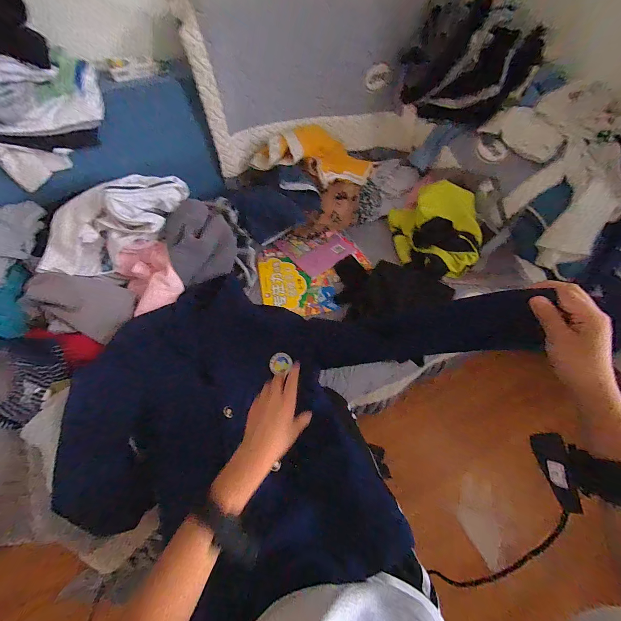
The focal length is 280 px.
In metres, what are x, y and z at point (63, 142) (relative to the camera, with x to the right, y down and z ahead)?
(-0.580, -0.395, 0.653)

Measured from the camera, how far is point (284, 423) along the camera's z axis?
351mm

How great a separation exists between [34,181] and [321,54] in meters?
0.796

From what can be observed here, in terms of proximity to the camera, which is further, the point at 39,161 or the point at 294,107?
the point at 294,107

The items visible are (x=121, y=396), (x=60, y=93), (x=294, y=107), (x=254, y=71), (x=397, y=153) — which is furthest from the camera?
(x=397, y=153)

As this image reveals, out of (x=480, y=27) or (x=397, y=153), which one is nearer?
(x=480, y=27)

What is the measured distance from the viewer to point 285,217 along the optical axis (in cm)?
74.7

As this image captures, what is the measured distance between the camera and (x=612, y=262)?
0.705 meters

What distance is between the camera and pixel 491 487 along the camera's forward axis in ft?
2.627

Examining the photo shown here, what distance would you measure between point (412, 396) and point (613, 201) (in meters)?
0.742

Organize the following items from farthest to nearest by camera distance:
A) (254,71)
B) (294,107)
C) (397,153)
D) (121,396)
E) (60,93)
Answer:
(397,153) > (294,107) > (254,71) > (60,93) > (121,396)

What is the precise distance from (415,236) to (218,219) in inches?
20.49

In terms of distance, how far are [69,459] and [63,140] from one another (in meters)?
0.695

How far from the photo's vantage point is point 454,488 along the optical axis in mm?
854

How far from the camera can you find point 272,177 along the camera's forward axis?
2.530 feet

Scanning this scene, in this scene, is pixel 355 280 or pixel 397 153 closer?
pixel 355 280

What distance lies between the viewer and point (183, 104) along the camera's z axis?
73.3cm

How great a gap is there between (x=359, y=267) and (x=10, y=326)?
84.4cm

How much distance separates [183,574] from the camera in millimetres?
249

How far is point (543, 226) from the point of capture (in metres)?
0.700

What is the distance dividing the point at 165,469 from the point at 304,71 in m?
1.007

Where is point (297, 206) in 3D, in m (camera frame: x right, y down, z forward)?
(-0.034, -0.280, 0.747)

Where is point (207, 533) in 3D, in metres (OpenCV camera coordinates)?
(-0.100, 0.216, 0.269)
